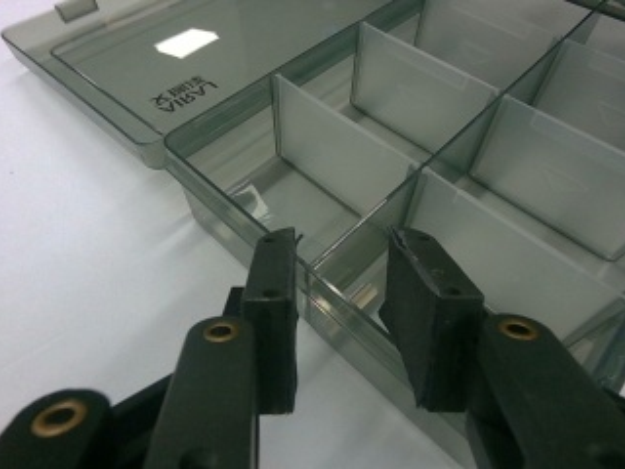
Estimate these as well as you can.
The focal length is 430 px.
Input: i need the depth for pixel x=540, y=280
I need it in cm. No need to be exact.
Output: 12 cm
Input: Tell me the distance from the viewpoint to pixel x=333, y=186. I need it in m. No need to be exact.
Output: 0.17 m
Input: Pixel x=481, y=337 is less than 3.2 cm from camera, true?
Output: Nope
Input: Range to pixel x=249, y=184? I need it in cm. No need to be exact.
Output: 17 cm
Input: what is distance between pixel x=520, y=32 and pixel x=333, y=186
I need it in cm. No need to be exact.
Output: 10 cm
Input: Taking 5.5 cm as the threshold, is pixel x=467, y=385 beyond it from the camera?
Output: Yep
